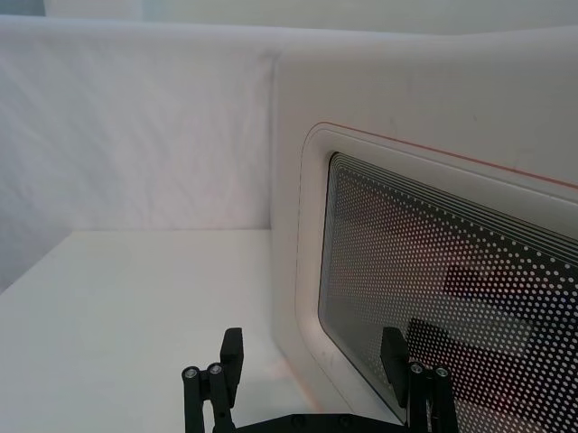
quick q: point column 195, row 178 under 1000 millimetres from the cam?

Yes

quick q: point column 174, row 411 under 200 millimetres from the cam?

No

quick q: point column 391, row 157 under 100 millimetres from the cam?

No

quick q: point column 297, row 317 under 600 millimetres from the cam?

Yes

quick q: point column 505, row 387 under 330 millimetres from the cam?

Yes

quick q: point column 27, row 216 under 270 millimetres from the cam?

No

